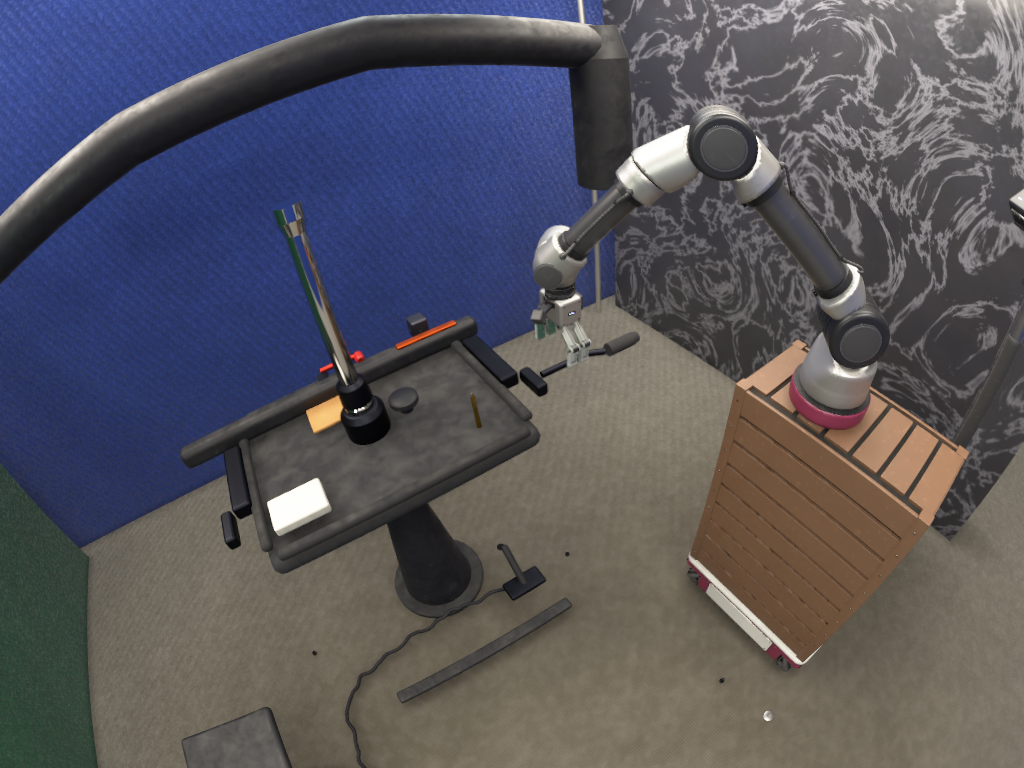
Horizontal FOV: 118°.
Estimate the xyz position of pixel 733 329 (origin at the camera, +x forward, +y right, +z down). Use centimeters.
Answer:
(209.3, 100.3, -24.7)

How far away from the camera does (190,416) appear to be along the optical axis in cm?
189.1

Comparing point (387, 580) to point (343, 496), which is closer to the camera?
point (343, 496)

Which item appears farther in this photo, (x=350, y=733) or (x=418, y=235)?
(x=418, y=235)

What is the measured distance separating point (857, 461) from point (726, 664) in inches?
33.87

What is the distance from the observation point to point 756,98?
1.439 metres

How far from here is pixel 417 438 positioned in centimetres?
111.8

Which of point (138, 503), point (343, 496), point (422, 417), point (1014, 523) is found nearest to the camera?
point (343, 496)

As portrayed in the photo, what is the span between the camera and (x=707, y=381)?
88.44 inches

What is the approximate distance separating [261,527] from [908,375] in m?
2.004

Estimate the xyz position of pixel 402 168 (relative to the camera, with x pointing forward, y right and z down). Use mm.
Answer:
(1881, -450, -886)

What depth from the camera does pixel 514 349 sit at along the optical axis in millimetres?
2617

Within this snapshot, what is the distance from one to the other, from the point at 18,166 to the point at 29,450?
1227 mm

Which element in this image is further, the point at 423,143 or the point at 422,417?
the point at 423,143

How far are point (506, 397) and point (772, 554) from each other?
2.520 ft

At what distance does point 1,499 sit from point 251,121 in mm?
1855

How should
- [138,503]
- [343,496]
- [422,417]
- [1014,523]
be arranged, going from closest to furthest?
[343,496], [422,417], [1014,523], [138,503]

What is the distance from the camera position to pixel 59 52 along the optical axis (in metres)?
0.900

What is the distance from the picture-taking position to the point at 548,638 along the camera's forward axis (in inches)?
56.11

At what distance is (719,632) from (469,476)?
0.998m

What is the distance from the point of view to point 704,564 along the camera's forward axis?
1.365 meters

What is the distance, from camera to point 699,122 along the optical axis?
0.614 m

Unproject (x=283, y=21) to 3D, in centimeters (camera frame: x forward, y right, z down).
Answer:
(131.2, -81.5, -129.3)
